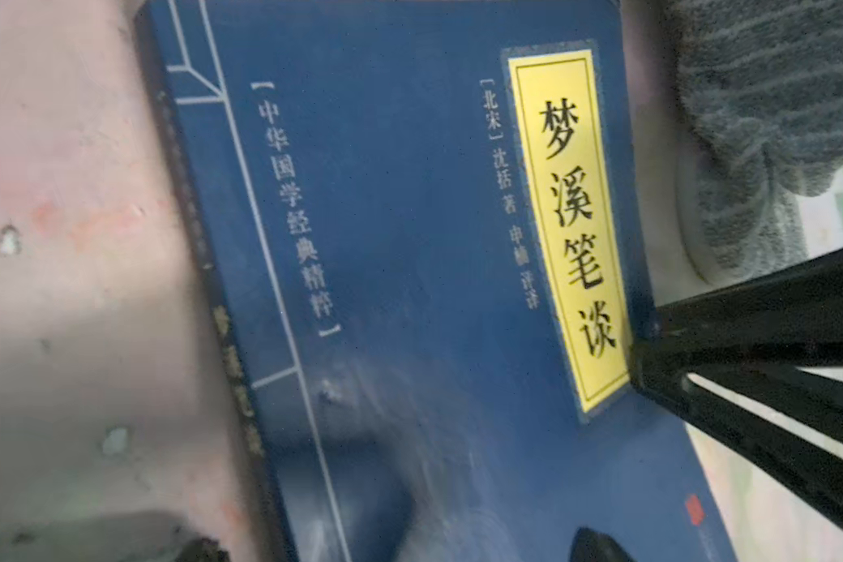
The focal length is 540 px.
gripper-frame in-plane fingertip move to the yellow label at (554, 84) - Right 0.043 metres and up 0.054 metres.
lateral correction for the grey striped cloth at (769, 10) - Right.
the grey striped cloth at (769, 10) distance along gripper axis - 0.140 metres.
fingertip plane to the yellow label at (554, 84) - 0.090 metres.
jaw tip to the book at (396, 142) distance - 0.074 metres.
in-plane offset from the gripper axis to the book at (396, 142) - Left 0.001 metres and up 0.050 metres.
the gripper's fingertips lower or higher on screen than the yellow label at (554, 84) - Lower.
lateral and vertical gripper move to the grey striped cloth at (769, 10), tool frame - Right 0.129 metres and up 0.068 metres.
